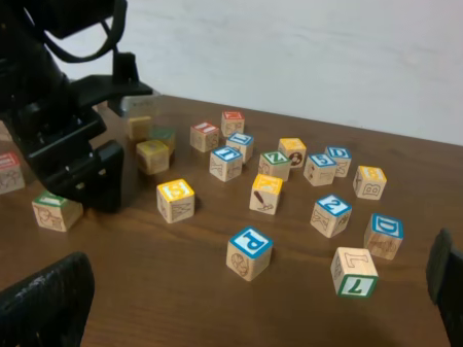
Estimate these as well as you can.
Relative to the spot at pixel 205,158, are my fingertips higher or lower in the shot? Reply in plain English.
The fingertips are lower in the shot.
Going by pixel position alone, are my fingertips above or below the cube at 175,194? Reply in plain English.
In the image, the fingertips are below the cube at 175,194.
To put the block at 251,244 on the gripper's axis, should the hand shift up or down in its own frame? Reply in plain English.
In the gripper's frame, the vertical direction toward the block at 251,244 is down.
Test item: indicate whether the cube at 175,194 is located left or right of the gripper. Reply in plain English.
With respect to the fingers, the cube at 175,194 is located on the left.
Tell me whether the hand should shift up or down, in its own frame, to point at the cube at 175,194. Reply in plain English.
For pointing at the cube at 175,194, the required vertical shift in the gripper's own frame is down.
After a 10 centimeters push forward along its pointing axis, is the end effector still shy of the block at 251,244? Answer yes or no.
yes
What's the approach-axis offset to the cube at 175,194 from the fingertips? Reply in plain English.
The cube at 175,194 lies ahead of the gripper tips, along the gripper axis, by 0.22 meters.
